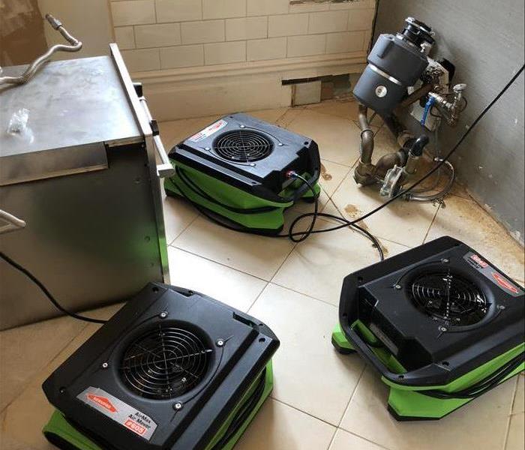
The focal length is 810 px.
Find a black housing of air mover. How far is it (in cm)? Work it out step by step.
Pixel: (426, 314)
Opposite edges: (339, 311), (523, 313)
Size in pixels = √((523 − 339)² + (313 − 311)²) = 184 px
Actual size ≈ 42.9 cm
Depth = focal length × actual size / size in pixels = 810 × 42.9 / 184 = 188.9 cm
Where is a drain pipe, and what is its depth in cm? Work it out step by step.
Pixel: (365, 150)
Opposite edges: (364, 105), (365, 184)
Size in pixels = √((365 − 364)² + (184 − 105)²) = 79 px
Actual size ≈ 24.3 cm
Depth = focal length × actual size / size in pixels = 810 × 24.3 / 79 = 249.2 cm
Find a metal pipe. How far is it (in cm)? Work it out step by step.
Pixel: (365, 136)
Opposite edges: (363, 105), (367, 163)
Size in pixels = √((367 − 363)² + (163 − 105)²) = 58 px
Actual size ≈ 18.1 cm
Depth = focal length × actual size / size in pixels = 810 × 18.1 / 58 = 252.8 cm
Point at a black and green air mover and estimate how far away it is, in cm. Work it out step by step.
Pixel: (164, 376)
Opposite edges: (45, 427), (277, 342)
Size in pixels = √((277 − 45)² + (427 − 342)²) = 247 px
Actual size ≈ 55.8 cm
Depth = focal length × actual size / size in pixels = 810 × 55.8 / 247 = 183.0 cm
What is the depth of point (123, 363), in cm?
185.5
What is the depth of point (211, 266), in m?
2.274
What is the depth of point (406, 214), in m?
2.415
